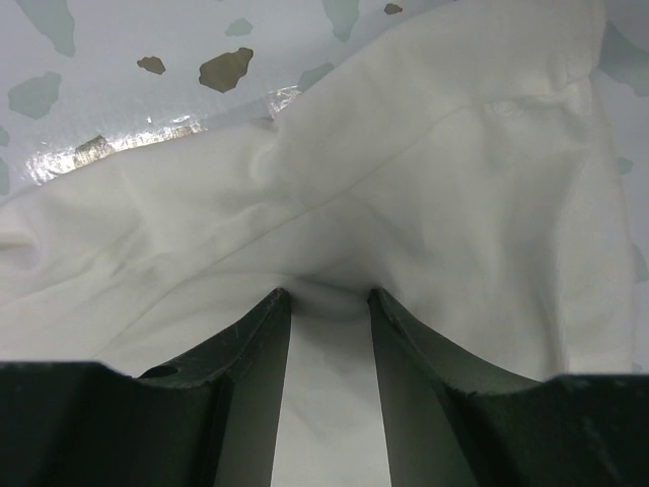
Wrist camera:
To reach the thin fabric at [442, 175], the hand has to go right.
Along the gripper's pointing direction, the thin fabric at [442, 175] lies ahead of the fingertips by 21 mm.
